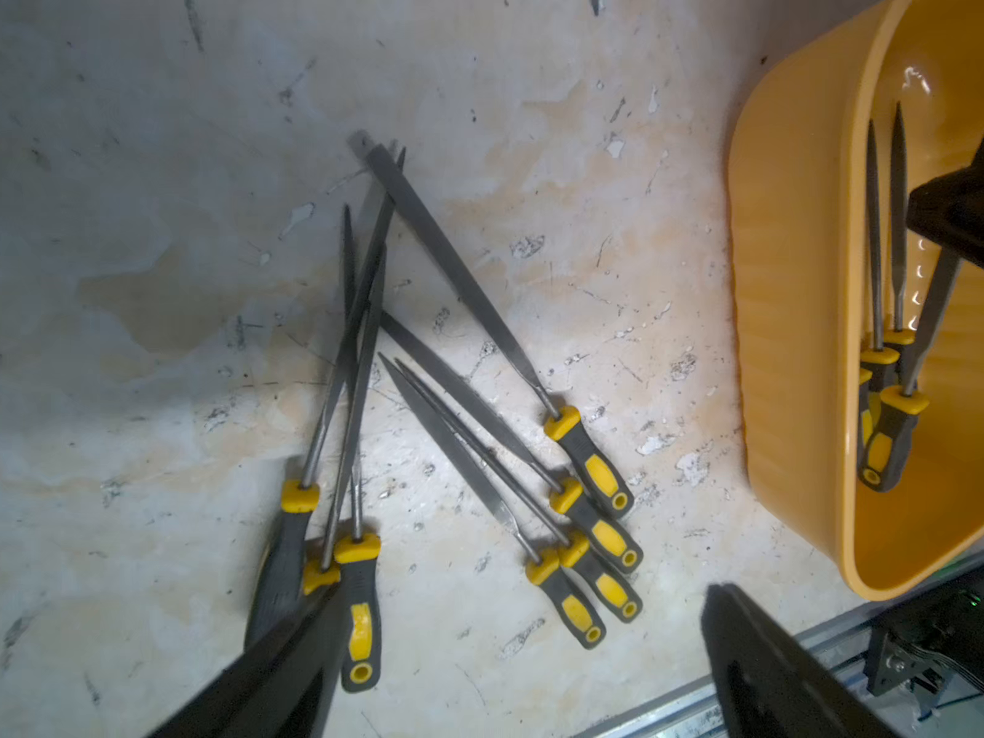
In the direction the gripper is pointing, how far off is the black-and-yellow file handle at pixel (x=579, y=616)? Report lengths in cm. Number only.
6.8
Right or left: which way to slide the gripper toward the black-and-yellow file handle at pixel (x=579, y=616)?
right
